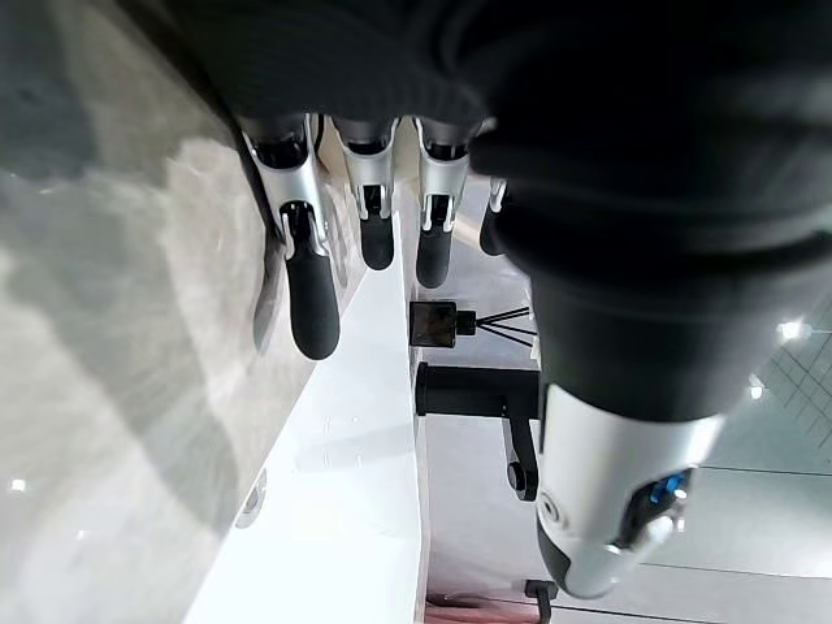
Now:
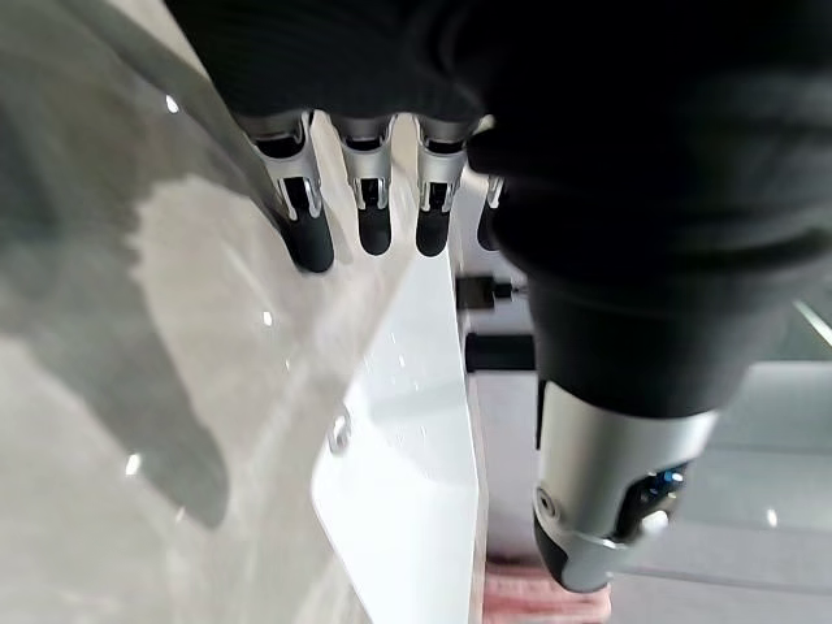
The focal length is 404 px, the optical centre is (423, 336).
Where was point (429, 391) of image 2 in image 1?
[371, 435]
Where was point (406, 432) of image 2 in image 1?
[340, 480]
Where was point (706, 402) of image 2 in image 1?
on the gripper
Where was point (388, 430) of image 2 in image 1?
[318, 479]
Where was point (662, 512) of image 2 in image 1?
on the gripper
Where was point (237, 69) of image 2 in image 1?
on the gripper
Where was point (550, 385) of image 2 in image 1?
on the gripper
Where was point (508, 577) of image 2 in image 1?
out of view
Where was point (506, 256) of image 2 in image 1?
on the gripper
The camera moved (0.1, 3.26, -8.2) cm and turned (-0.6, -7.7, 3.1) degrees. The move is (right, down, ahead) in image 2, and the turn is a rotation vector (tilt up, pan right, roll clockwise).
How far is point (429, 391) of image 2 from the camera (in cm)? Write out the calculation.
Match in image 1: (371, 435)
Lens distortion: small
Without the rotation = (371, 435) rotated by (0.6, 7.7, -3.1) degrees = (431, 431)
Parallax in y = 431 - 391 = 40 px
Pixels from centre = 431 - 336 = 95 px
Depth = (focal length × move down - pixels from centre × move ahead) / parallax = (404 × 3.26 - 95 × (-8.2)) / 40 = (1317.04 - (-779)) / 40 = 2096.04 / 40 = 52.4 cm
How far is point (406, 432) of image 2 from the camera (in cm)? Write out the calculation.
Match in image 1: (340, 480)
Lens distortion: small
Without the rotation = (340, 480) rotated by (0.6, 7.7, -3.1) degrees = (403, 476)
Parallax in y = 476 - 432 = 44 px
Pixels from centre = 476 - 336 = 140 px
Depth = (focal length × move down - pixels from centre × move ahead) / parallax = (404 × 3.26 - 140 × (-8.2)) / 44 = (1317.04 - (-1148)) / 44 = 2465.04 / 44 = 56.0 cm
